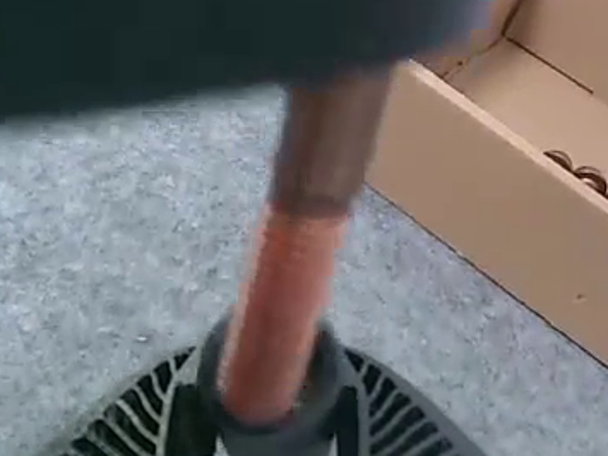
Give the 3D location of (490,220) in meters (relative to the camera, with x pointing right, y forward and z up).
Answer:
(0.082, 0.335, 0.003)

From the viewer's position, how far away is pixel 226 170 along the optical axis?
1.153ft

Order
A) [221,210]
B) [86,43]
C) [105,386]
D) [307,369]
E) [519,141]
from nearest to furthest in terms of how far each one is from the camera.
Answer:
[86,43]
[307,369]
[105,386]
[519,141]
[221,210]

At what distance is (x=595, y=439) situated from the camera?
32.0cm

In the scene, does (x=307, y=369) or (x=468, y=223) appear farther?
(x=468, y=223)

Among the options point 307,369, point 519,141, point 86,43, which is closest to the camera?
point 86,43

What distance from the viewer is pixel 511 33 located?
18.85 inches

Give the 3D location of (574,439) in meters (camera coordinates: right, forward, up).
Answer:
(0.111, 0.317, -0.087)

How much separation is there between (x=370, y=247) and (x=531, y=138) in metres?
0.142

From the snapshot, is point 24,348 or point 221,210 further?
point 221,210

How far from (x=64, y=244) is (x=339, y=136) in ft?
0.772

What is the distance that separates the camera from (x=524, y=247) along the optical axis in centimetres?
33.2

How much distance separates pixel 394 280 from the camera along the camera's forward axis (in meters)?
0.341

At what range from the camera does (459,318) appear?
13.33 inches

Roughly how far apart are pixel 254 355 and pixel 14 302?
0.651 ft

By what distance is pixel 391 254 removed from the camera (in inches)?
13.76

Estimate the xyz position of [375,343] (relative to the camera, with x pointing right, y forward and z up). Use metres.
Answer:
(0.030, 0.317, -0.048)

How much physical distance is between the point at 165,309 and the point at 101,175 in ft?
0.227

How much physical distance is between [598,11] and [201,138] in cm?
25.1

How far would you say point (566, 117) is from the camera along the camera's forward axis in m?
0.454

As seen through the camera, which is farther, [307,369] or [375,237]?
[375,237]

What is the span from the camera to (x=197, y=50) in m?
0.060

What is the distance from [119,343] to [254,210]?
0.291 feet
